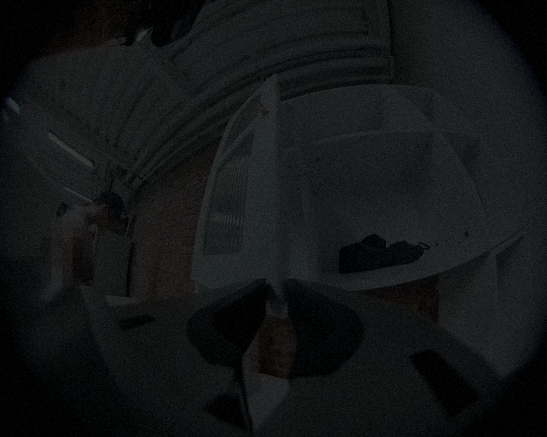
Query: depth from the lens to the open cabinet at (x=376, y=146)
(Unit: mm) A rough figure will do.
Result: 270 millimetres
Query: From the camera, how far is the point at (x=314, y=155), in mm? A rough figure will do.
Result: 324 millimetres
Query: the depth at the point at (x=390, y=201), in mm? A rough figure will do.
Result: 385 millimetres
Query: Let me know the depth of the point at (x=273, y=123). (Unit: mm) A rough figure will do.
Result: 175 millimetres
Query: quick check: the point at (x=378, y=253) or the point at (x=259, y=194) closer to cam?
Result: the point at (x=259, y=194)
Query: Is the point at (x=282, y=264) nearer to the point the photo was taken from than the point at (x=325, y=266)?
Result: yes
